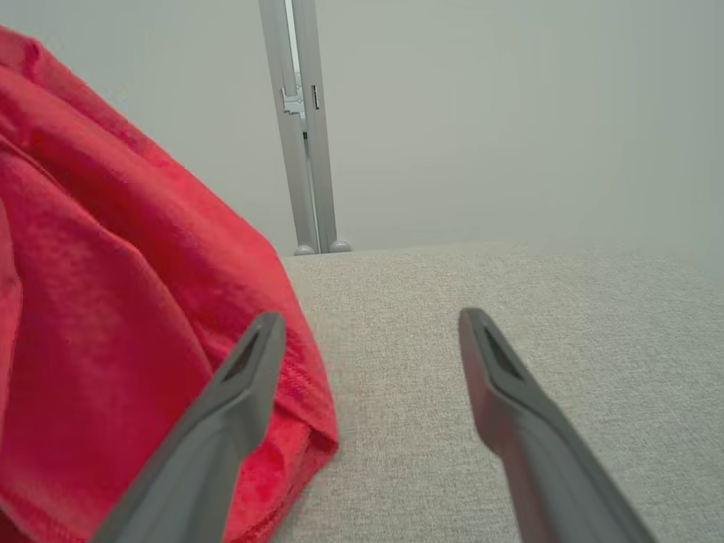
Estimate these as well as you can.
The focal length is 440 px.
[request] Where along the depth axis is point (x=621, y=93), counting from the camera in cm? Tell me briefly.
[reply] It's about 71.2 cm away.
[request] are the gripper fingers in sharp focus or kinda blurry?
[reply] kinda blurry
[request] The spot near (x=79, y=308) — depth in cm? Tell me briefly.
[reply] The spot near (x=79, y=308) sits about 16.0 cm away.
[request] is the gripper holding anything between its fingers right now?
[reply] no, nothing between them
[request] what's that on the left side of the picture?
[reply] a piece of red fabric
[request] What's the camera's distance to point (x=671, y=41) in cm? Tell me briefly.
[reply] Estimated at 67.7 cm.
